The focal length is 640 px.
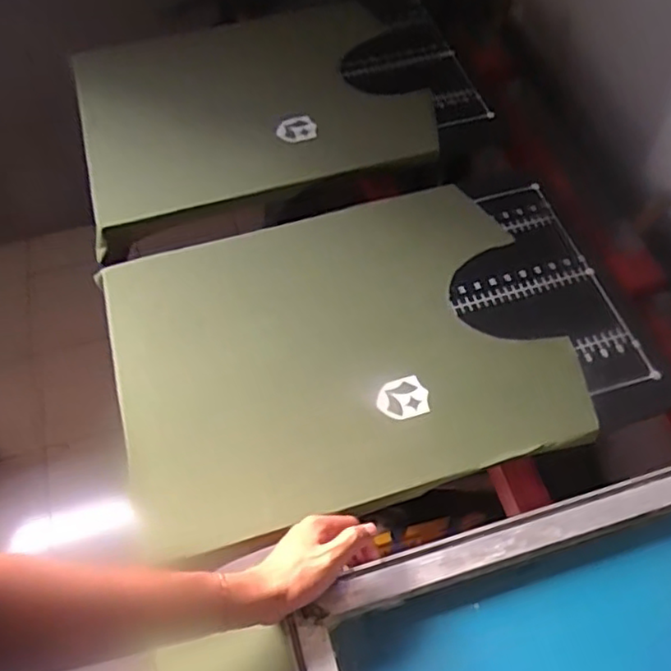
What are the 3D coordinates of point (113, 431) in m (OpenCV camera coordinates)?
(-0.544, 0.248, 1.618)

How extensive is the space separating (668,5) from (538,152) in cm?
24.7

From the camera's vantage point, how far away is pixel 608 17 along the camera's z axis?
3.108 feet

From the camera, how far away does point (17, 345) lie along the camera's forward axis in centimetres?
179.3

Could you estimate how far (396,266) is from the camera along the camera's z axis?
793 mm

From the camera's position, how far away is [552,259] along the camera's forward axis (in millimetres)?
773

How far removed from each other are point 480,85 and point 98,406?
3.836 ft

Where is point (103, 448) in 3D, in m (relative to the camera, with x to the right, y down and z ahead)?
(-0.561, 0.287, 1.595)

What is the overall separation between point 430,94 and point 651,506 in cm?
66.5

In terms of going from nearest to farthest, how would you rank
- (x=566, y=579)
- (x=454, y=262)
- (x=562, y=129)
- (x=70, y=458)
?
1. (x=566, y=579)
2. (x=454, y=262)
3. (x=562, y=129)
4. (x=70, y=458)

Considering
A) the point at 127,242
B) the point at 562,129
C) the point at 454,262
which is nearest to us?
the point at 454,262

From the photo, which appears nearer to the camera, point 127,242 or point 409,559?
point 409,559

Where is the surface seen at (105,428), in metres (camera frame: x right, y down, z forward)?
(-0.562, 0.239, 1.616)

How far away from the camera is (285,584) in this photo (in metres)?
0.502

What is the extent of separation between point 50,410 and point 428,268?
3.990ft

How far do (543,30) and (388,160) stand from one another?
333 mm

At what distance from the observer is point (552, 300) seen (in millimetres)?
746

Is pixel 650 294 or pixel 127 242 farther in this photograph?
pixel 127 242

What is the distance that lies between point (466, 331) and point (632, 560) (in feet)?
1.002

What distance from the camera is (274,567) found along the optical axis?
51.5 centimetres

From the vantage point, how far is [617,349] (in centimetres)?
70.7

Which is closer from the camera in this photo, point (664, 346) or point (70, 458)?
point (664, 346)

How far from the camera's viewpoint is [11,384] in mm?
1708
